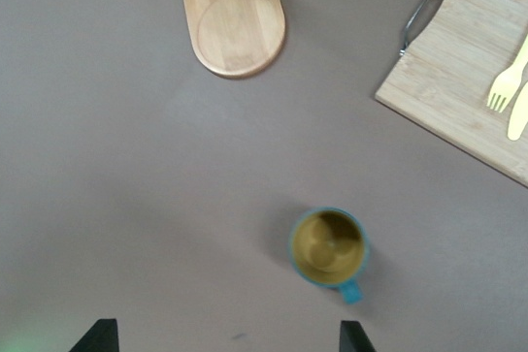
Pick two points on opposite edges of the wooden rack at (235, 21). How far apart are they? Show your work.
Physical size ≈ 14.7 cm
Edge pixels: (186, 20), (285, 20)
Size in pixels = 285 - 186 = 99 px
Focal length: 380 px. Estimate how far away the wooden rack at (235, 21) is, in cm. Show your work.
Distance from the camera = focal length · physical size / size in pixels = 380 · 14.7 / 99 = 56.4 cm
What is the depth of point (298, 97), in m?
0.51
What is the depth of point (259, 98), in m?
0.52
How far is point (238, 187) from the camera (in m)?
0.52
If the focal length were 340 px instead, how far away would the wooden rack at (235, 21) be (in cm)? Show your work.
Distance from the camera = focal length · physical size / size in pixels = 340 · 14.7 / 99 = 50.5 cm
